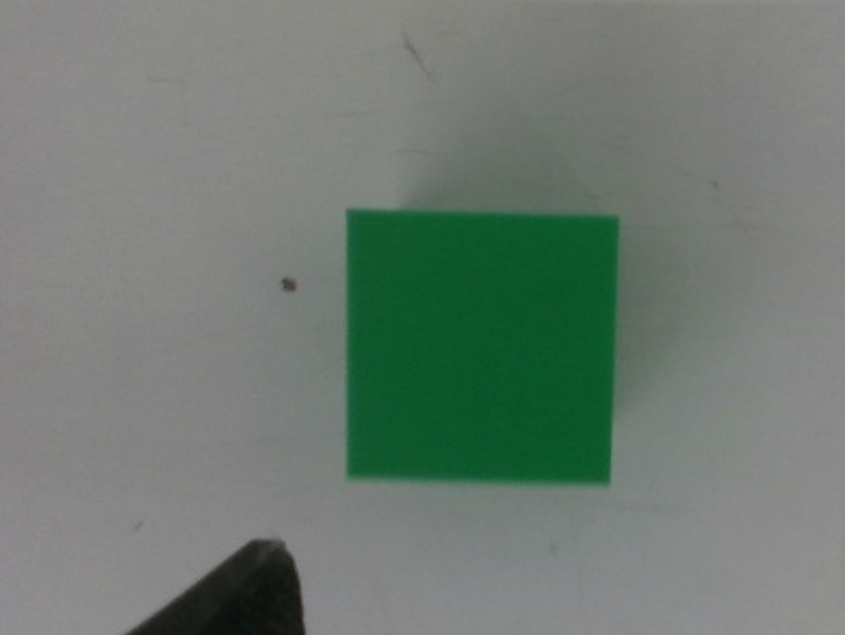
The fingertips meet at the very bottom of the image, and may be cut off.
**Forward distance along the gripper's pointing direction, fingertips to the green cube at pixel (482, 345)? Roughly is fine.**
about 0.07 meters

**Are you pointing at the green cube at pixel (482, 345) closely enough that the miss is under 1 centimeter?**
no

